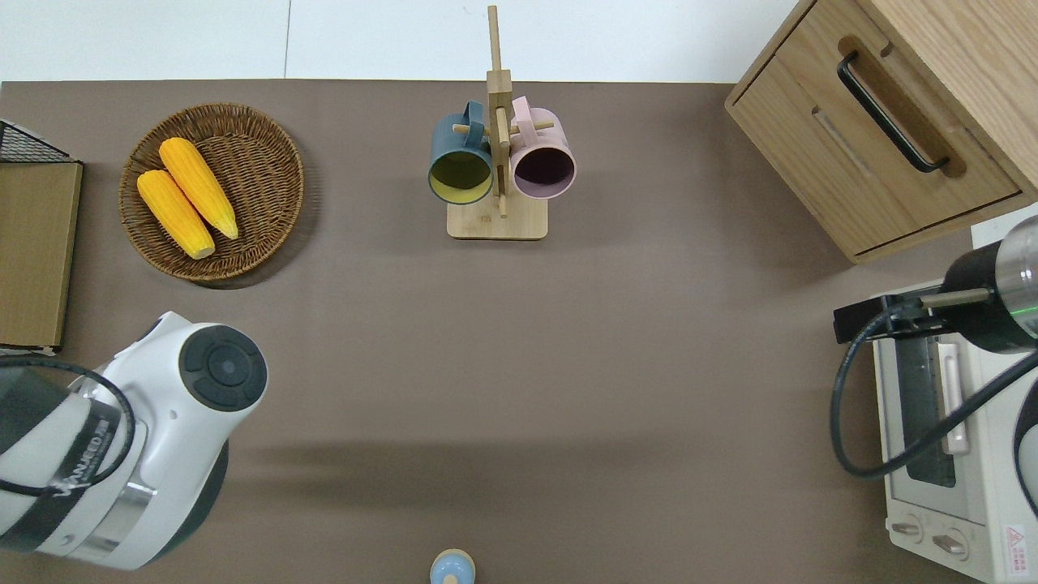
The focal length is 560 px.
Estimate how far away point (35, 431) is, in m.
0.346
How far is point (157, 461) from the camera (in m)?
0.388
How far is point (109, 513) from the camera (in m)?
0.369
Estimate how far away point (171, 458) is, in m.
0.392
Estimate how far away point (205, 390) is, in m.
0.400
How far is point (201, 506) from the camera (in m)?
0.415
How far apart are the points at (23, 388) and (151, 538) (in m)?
0.129
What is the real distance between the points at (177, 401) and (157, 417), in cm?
2.5
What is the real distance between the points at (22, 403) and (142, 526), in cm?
10.9
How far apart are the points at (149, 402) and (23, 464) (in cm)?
8.0
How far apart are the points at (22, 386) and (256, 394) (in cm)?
13.7
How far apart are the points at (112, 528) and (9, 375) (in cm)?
11.8
